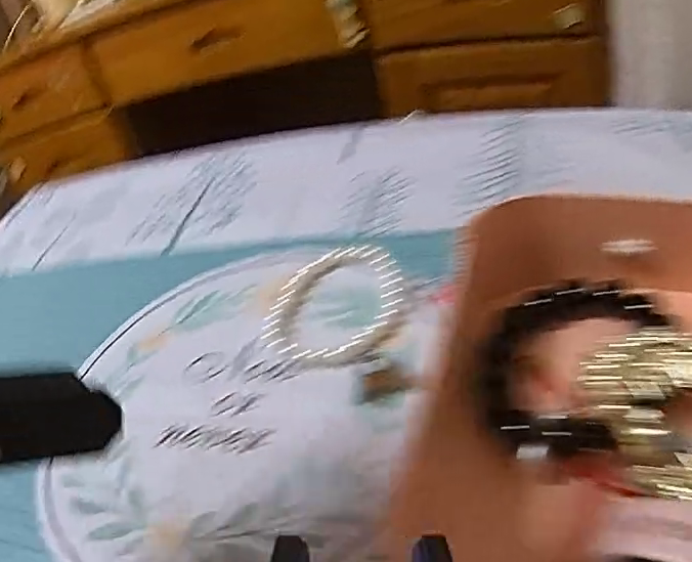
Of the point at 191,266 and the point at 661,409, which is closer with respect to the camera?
the point at 661,409

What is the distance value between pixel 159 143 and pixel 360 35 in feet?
1.449

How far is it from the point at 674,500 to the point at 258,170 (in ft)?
1.179

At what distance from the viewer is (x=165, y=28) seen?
984 mm

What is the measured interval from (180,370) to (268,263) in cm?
8.3

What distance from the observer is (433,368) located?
19.7 cm

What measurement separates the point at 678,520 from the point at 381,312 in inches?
6.72

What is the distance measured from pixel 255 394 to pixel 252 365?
0.019m

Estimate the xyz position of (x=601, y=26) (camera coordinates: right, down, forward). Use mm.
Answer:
(378, -402, 845)

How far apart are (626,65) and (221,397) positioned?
744mm

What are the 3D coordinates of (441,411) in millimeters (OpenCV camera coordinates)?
(30, 41, 194)

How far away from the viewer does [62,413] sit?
14.5cm

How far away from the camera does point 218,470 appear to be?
24.4 cm

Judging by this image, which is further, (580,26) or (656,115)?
(580,26)

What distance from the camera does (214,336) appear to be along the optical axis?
12.30 inches

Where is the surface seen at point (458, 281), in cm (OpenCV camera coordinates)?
(4.1, 0.0, 22.6)

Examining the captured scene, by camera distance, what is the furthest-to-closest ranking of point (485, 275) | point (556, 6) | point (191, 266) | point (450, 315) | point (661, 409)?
point (556, 6) > point (191, 266) > point (485, 275) > point (450, 315) > point (661, 409)

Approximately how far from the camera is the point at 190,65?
1.022 metres

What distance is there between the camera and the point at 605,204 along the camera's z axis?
0.243 metres

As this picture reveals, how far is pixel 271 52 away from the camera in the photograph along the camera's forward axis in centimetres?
98.7

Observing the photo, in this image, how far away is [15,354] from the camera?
1.156 feet

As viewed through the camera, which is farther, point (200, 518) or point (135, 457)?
point (135, 457)

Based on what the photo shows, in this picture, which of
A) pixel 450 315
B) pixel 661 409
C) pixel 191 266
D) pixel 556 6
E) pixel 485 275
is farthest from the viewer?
pixel 556 6
